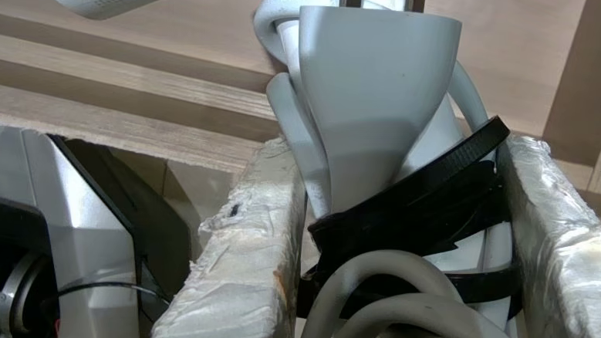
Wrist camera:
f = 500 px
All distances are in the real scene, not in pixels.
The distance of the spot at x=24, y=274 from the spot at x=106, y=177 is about 19.1 cm.
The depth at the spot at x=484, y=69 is 44.6 cm.
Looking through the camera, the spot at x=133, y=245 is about 59.9 cm away.
